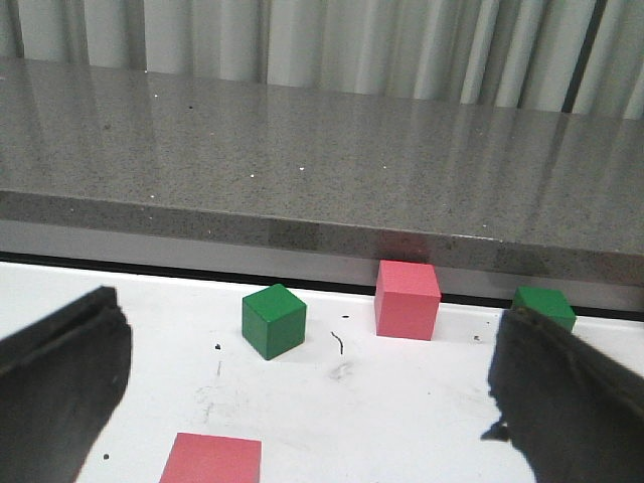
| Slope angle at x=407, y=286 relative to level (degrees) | 2° |
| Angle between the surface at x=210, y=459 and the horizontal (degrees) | 2° |
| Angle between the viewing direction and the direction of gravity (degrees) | 59° |
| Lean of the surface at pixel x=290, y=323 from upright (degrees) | 3° |
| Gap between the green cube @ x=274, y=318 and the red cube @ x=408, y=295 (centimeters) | 7.9 cm |
